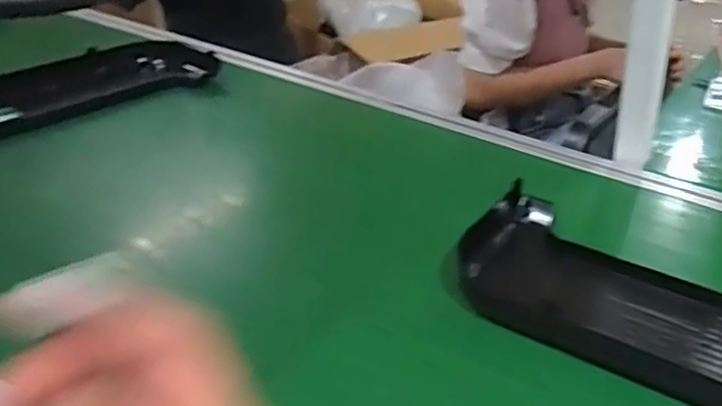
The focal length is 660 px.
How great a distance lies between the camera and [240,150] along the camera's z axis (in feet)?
4.41

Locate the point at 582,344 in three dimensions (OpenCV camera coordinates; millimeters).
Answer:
(194, 124, 562)

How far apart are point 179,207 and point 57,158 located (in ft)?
1.04

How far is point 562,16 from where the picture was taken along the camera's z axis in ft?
4.21

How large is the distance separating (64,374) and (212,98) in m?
1.04

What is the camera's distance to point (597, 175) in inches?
31.10

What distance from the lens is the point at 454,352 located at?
75.2cm

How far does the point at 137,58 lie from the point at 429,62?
30.82 inches

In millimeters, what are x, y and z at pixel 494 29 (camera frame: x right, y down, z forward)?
(252, -327, 1214)

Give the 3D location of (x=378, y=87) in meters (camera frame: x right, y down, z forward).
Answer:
(0.051, -0.291, 1.675)

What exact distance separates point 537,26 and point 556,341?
31.91 inches

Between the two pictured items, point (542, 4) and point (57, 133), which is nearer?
point (57, 133)

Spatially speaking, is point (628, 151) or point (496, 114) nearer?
point (628, 151)

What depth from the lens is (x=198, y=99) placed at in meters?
1.21

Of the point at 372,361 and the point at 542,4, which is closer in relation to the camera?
the point at 372,361

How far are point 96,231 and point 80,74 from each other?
0.941 feet

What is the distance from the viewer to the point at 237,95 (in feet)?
3.89

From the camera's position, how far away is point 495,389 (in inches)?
29.99

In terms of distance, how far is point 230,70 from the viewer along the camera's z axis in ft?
3.80

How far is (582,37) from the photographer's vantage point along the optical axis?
1.37m

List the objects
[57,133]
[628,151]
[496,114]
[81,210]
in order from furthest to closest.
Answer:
[496,114] > [81,210] > [57,133] > [628,151]

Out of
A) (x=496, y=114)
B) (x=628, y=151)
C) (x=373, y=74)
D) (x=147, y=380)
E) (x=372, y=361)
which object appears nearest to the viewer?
(x=147, y=380)

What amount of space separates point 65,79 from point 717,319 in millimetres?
987
